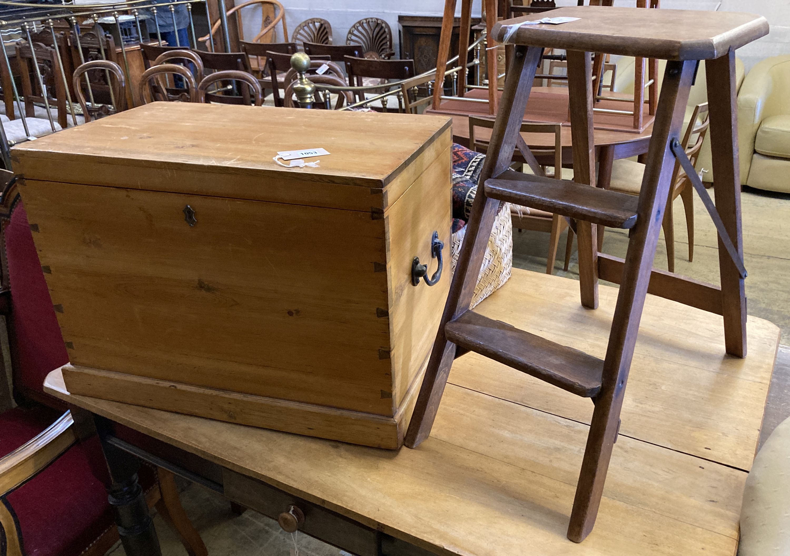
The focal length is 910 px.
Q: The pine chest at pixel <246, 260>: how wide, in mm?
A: About 621 mm, judging by the image.
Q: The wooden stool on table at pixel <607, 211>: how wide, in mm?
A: About 384 mm, judging by the image.
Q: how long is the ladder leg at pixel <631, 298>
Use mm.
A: It comes to about 638 mm.
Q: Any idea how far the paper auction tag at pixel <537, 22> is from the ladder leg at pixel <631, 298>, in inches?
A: I'd say 16.6 in.
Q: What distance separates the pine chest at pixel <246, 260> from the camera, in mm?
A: Maybe 1297 mm.
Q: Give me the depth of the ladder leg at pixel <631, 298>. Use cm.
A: Looks like 118.9 cm.
